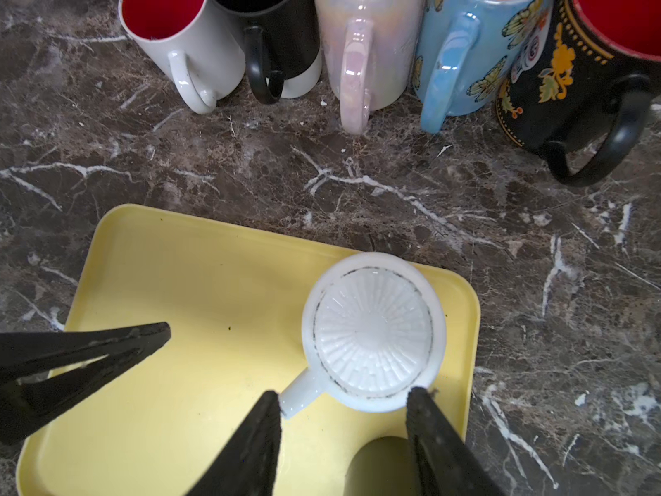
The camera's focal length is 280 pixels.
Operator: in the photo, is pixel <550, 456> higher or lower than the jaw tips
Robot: Lower
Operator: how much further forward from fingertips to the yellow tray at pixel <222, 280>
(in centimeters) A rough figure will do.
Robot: About 17 cm
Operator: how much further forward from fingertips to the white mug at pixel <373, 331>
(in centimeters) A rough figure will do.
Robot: About 7 cm
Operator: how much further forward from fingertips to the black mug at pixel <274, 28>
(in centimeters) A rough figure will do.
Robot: About 20 cm
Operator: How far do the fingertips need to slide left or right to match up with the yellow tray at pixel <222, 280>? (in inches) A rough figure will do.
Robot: Left 5 in
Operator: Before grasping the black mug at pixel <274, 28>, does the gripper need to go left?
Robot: Yes
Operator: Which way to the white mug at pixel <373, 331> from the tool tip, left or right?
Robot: Right
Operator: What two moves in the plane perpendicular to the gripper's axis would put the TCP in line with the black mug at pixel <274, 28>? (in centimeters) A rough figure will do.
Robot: Left 5 cm, up 13 cm
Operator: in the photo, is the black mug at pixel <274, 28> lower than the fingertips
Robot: No
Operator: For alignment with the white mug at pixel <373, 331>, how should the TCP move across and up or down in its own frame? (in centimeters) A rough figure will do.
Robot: Right 2 cm, down 3 cm
